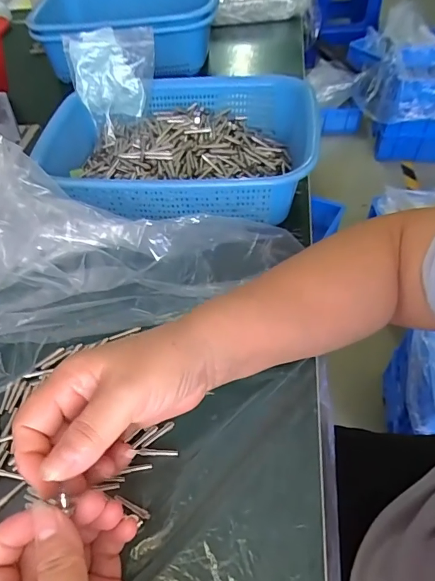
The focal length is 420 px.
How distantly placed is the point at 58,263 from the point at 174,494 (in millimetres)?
192

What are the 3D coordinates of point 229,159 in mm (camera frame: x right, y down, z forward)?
(10, -135, 477)

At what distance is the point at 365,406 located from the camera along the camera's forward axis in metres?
1.120

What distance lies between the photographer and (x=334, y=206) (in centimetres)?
154.2

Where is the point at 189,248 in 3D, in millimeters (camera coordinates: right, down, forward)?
(-27, -36, 397)

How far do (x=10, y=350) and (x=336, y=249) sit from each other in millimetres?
280

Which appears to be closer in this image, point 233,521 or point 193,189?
point 233,521

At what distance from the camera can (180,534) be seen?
0.256 meters

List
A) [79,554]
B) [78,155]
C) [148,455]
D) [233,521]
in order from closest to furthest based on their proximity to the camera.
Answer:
[79,554], [233,521], [148,455], [78,155]

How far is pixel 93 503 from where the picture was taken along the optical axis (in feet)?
0.671

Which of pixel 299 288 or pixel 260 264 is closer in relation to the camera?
pixel 299 288

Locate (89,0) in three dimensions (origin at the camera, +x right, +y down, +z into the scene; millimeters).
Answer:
(-222, -485, 772)

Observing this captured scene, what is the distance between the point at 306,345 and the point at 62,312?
19.9 cm

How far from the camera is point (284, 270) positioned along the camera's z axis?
324 millimetres

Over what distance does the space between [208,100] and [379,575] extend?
0.526 meters

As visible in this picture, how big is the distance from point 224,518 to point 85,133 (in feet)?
1.513

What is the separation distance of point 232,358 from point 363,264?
0.128m

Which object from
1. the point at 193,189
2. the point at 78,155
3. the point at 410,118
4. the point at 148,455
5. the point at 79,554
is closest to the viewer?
the point at 79,554

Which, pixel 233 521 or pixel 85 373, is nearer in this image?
pixel 85 373

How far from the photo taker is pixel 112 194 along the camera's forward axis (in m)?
0.400

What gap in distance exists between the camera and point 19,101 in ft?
2.456

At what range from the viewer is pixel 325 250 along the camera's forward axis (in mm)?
343

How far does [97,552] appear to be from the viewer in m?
0.218
